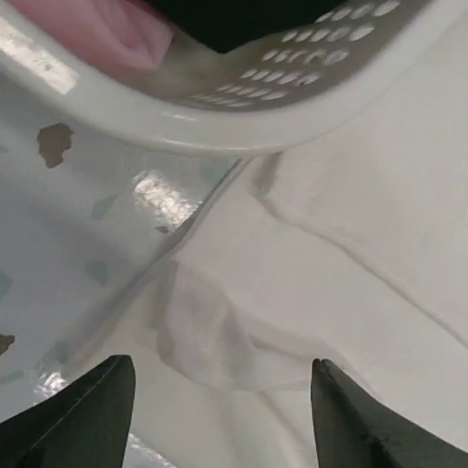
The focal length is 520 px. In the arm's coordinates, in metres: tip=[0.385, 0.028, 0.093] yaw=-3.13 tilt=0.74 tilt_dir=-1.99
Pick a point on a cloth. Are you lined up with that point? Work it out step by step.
Cloth: pixel (86, 8)
Going straight down, the gripper lands at: (161, 308)
Offset right in the image ≈ -0.032 m
Offset up in the image ≈ 0.094 m
Image right, in the arm's axes = (cos(yaw), sin(yaw)) = (cos(-3.13), sin(-3.13)) = (-1.000, -0.012)
Image up, in the arm's axes = (-sin(yaw), cos(yaw)) = (0.012, -1.000)
Move = offset right × image right + offset up × image up = -0.032 × (-1.000, -0.012) + 0.094 × (0.012, -1.000) = (0.033, -0.094) m
New position = tip + move = (0.385, 0.028) + (0.033, -0.094) = (0.418, -0.066) m
Length of the move = √(0.033² + (-0.094)²) = 0.100 m
Lined up (within 0.02 m)? 0.100 ≥ 0.02, so no
